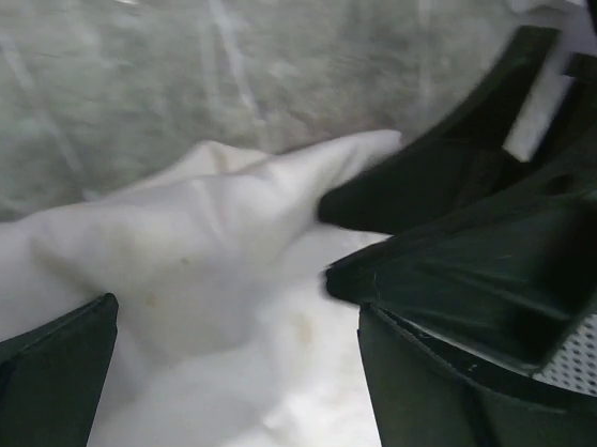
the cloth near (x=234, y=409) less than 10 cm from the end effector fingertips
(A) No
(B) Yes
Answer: (B)
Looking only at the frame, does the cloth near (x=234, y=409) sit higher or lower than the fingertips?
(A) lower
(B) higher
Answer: (A)
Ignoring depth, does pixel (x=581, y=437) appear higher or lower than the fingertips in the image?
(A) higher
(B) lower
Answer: (B)
